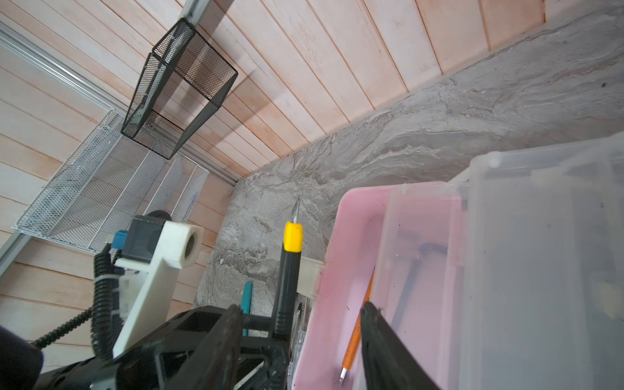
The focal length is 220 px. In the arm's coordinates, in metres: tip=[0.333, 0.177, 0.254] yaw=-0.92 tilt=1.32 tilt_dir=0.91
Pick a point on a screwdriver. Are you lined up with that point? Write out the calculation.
Screwdriver: at (347, 356)
Going straight down, the gripper lands at: (455, 366)
Error right in the picture ≈ -0.118 m
Error up in the picture ≈ 0.017 m
Picture right, in the arm's axes = (cos(yaw), sin(yaw)) = (cos(-0.92), sin(-0.92)) = (0.606, -0.796)
Picture up, in the arm's axes = (-sin(yaw), cos(yaw)) = (0.796, 0.606)
Move = error right · picture right + error up · picture up = -0.118 · (0.606, -0.796) + 0.017 · (0.796, 0.606) = (-0.058, 0.104) m
New position = tip + move = (0.333, 0.177) + (-0.058, 0.104) = (0.275, 0.281) m
Distance to move = √((-0.058)² + 0.104²) = 0.119 m
Lined up (within 0.02 m)? 0.119 ≥ 0.02, so no
